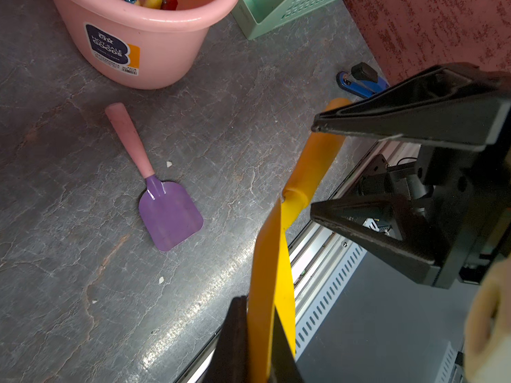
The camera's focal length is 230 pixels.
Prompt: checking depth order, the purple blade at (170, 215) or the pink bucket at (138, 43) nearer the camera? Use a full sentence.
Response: Of the purple blade at (170, 215) and the pink bucket at (138, 43), the camera is closer to the pink bucket.

